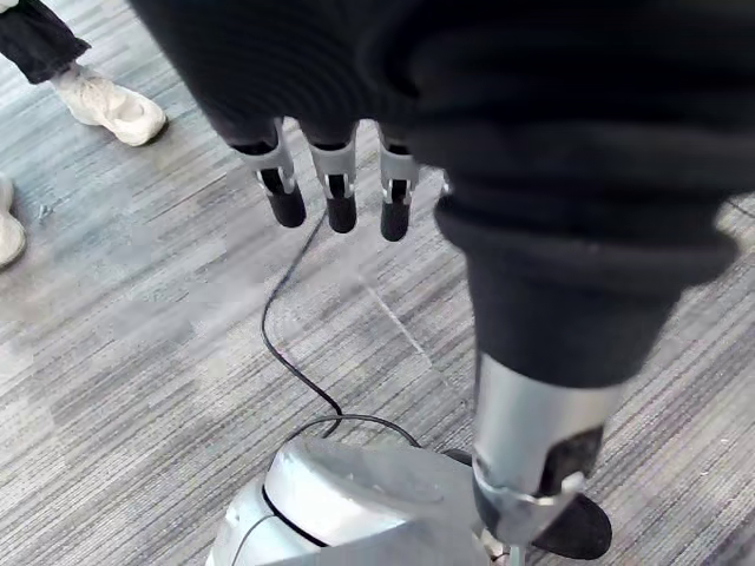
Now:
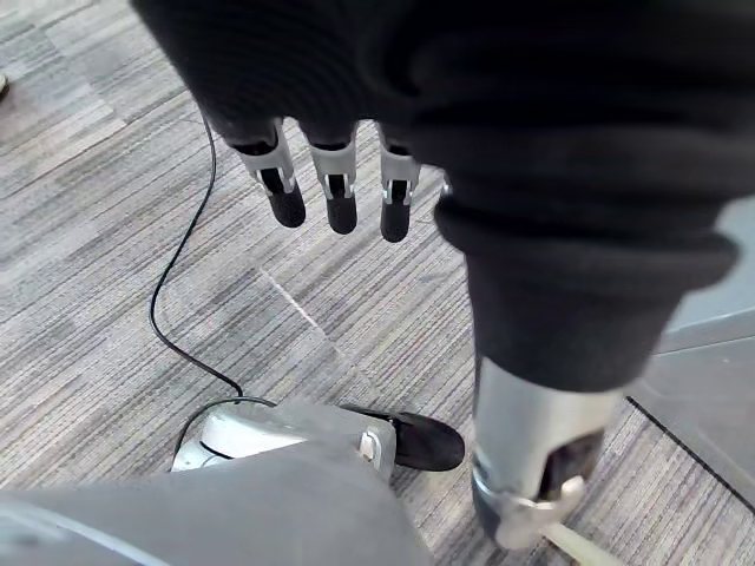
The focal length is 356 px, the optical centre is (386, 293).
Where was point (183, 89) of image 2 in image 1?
hidden
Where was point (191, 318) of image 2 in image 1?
[298, 333]
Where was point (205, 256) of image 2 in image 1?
[316, 272]
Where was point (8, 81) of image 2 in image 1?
[169, 120]
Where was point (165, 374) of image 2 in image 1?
[268, 388]
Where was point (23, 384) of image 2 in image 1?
[143, 384]
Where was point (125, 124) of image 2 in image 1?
hidden
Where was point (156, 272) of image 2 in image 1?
[270, 287]
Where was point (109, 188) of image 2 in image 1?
[239, 208]
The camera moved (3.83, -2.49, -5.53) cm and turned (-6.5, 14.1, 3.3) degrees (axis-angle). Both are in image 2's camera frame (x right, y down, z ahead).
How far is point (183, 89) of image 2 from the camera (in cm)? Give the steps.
Same point in image 1: hidden, so can't triangulate
Estimated depth ≈ 65.2 cm
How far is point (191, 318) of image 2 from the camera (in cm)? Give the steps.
Same point in image 1: (298, 333)
Lens distortion: small
Corrected for the turn = (298, 333) rotated by (6.5, -14.1, -3.3) degrees = (200, 302)
Shift in y = 302 - 318 = -16 px
Pixels from centre = 302 - 293 = 9 px
Depth = (focal length × move down - pixels from centre × move ahead) / shift = (356 × (-2.49) - 9 × (-5.53)) / (-16) = (-886.44 - (-49.77)) / (-16) = -836.67 / (-16) = 52.3 cm
